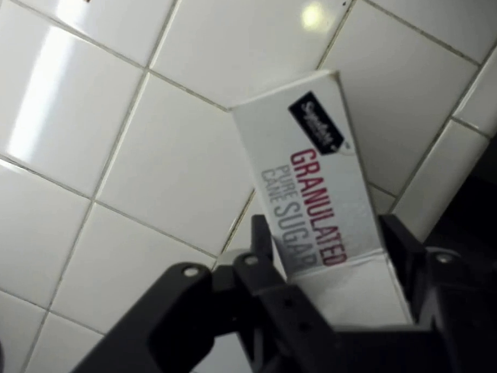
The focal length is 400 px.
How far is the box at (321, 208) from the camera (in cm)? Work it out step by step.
True size ≈ 3.8 cm
Endpoints: (268, 224), (368, 194)
Apparent size = sqrt((368 - 268)^2 + (224 - 194)^2) = 104 px
Depth = focal length * true size / apparent size = 400 * 3.8 / 104 = 14.6 cm
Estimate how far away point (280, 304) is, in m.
0.10
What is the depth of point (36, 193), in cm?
31.6
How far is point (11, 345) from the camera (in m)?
0.35
